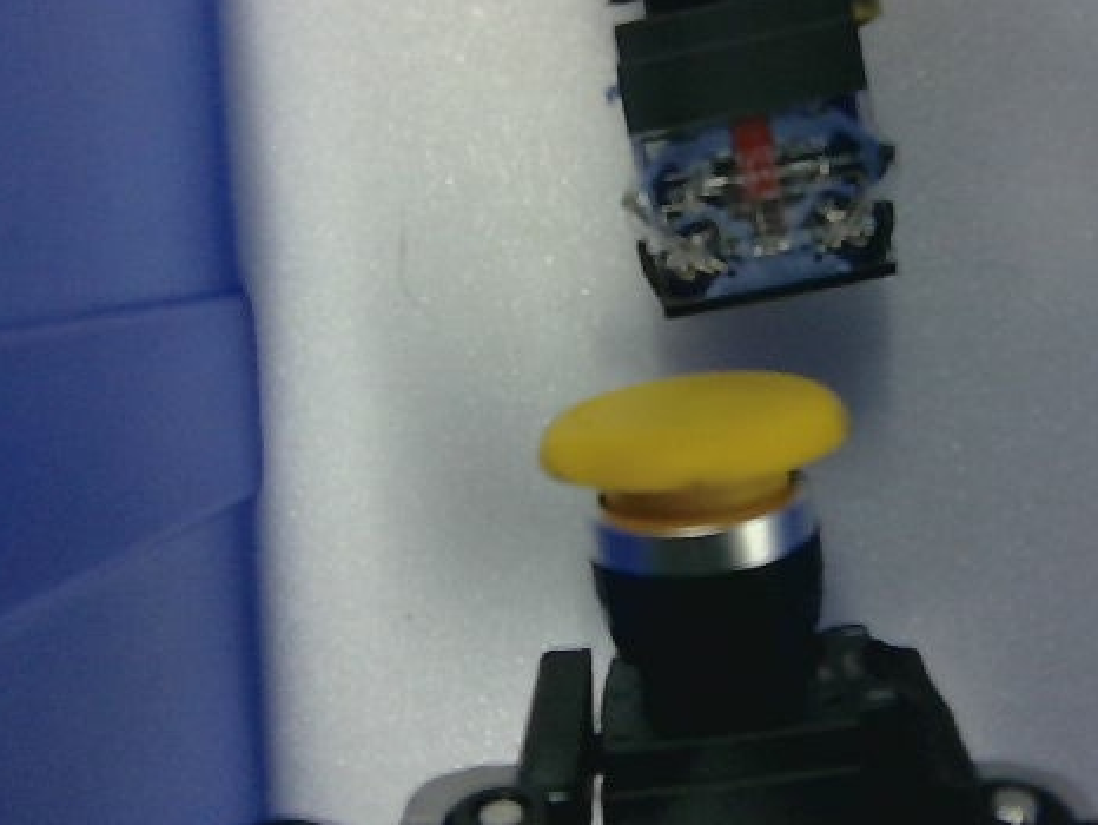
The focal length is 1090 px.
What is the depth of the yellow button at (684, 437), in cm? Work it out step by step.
True size ≈ 3.9 cm
Opposite edges: (545, 437), (844, 437)
Size in pixels = 844 - 545 = 299 px
Distance from the camera = focal length × true size / size in pixels = 1090 × 3.9 / 299 = 14.2 cm
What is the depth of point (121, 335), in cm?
14.1
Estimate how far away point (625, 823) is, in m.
0.110
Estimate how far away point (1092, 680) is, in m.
0.179
